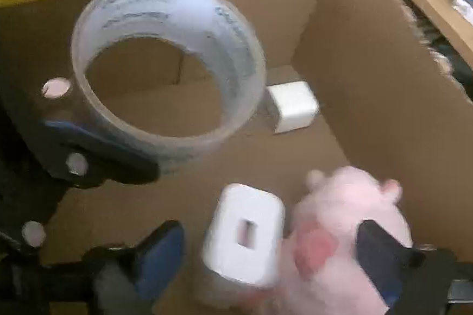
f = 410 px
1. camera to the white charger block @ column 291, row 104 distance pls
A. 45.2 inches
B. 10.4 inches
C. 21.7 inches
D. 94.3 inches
B
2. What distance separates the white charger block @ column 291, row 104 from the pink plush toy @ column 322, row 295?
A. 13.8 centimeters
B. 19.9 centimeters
A
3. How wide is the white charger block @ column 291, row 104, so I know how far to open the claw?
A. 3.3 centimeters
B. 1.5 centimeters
A
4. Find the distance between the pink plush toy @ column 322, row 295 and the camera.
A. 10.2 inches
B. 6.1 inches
B
